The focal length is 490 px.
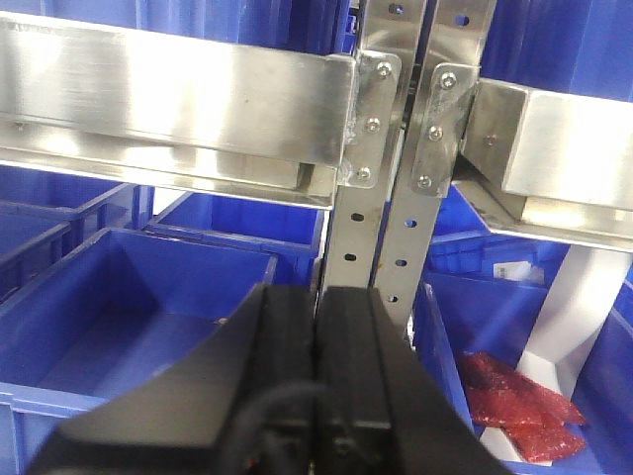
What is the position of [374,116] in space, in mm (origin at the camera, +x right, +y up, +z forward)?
(62, 90, 434)

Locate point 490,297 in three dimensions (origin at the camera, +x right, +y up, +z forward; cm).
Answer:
(37.8, -16.2, 100.1)

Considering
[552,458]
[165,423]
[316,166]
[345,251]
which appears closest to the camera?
[165,423]

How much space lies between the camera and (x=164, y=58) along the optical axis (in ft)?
0.993

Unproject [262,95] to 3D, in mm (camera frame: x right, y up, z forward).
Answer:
(-26, 77, 308)

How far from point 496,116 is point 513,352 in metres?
0.798

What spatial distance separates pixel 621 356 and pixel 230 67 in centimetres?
89.1

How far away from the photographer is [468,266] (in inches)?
40.33

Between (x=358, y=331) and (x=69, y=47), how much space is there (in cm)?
29.2

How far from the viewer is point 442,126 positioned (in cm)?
45.5

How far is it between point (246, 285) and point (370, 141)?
62.7cm

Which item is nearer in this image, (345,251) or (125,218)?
(345,251)

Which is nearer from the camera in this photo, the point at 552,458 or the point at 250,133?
the point at 250,133

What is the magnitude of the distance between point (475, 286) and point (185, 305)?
59.6cm

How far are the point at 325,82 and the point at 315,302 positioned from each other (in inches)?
8.77

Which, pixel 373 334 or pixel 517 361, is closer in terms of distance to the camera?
pixel 373 334

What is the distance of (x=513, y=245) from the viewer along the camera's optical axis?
1.002 meters

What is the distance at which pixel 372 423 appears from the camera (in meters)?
0.072

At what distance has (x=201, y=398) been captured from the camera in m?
0.069

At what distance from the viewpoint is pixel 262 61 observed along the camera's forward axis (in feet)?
0.980

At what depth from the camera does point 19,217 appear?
3.175ft

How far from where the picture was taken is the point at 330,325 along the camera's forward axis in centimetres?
10.0

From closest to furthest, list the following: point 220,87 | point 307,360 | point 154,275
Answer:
point 307,360, point 220,87, point 154,275
